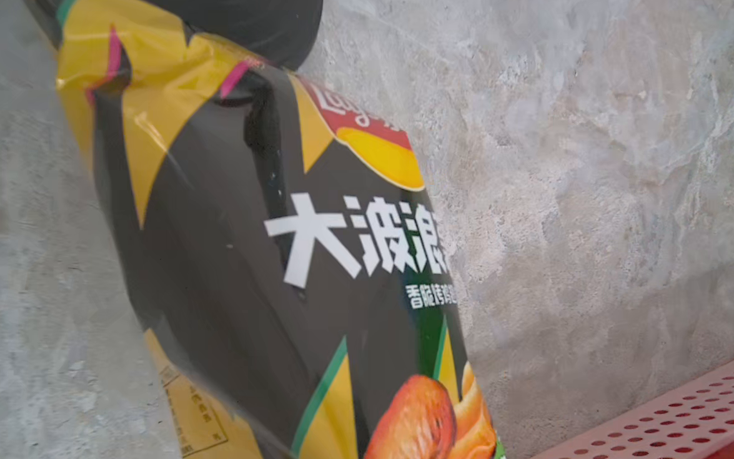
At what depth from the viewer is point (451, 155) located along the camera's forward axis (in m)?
0.28

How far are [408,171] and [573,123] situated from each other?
0.23 metres

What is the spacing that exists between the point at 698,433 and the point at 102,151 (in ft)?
0.99

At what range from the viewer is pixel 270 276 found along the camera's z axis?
9.2cm

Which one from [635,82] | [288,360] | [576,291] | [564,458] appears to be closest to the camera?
[288,360]

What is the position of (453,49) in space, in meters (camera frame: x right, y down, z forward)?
(0.057, -0.107, 0.293)

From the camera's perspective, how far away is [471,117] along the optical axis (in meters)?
0.29

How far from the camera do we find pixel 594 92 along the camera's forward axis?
1.064 feet

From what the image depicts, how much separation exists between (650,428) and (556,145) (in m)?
0.19

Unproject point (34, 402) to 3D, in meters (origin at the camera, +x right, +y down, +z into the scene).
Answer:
(-0.152, 0.075, 0.191)

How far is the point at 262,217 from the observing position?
0.315ft

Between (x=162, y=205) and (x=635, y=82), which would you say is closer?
(x=162, y=205)

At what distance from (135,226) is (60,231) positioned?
146 millimetres

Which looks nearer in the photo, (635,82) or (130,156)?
(130,156)

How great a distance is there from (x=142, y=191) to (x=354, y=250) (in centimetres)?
4.7

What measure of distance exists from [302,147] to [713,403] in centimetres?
31.0

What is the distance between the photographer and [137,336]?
208mm

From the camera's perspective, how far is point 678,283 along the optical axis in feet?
1.04

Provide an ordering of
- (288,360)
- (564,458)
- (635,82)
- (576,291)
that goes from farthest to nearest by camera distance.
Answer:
(635,82) → (576,291) → (564,458) → (288,360)

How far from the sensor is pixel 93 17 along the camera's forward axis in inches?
4.00

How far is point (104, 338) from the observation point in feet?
0.67

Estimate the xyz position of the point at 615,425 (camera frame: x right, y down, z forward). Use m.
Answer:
(0.169, 0.125, 0.259)

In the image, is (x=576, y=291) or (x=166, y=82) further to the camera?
(x=576, y=291)
